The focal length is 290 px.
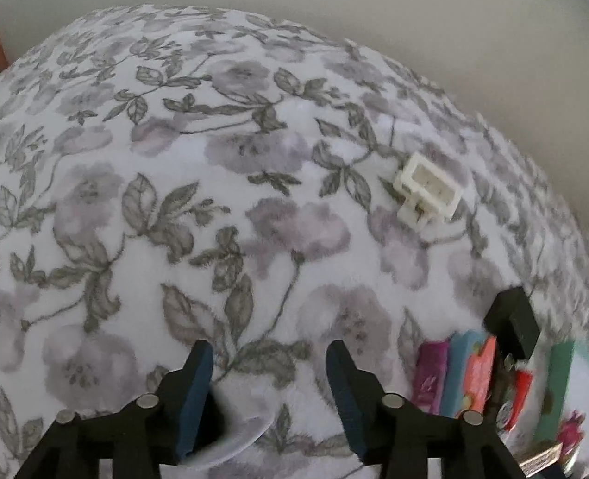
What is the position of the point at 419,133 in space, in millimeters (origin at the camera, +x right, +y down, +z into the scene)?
(128, -110, 257)

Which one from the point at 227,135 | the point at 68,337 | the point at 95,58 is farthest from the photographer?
the point at 95,58

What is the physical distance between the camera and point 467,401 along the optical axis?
138 millimetres

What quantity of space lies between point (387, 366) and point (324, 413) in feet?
0.162

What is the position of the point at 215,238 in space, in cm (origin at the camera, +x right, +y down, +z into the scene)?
(-4.9, -0.1, 17.2)

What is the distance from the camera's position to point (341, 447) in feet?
0.435

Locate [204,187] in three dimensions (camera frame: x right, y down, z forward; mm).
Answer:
(-60, -36, 184)

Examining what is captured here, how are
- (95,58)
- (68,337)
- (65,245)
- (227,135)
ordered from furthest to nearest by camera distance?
1. (95,58)
2. (227,135)
3. (65,245)
4. (68,337)

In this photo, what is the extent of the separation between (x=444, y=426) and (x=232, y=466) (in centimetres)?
11.9

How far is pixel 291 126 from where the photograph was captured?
22.7cm

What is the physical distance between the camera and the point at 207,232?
173mm

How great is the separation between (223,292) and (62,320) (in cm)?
10.9

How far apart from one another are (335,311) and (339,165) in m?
0.112

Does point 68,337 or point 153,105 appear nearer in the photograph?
point 68,337

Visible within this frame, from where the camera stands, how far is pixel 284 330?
0.157m

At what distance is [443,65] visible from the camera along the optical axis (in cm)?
32.2

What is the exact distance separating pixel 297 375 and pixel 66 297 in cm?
15.5

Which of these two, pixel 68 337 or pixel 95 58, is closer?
pixel 68 337

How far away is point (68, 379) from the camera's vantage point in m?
0.115

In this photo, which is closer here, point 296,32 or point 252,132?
point 252,132

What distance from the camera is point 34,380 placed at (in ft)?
0.352

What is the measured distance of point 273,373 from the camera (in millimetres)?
145

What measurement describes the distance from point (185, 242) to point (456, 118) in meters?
0.344
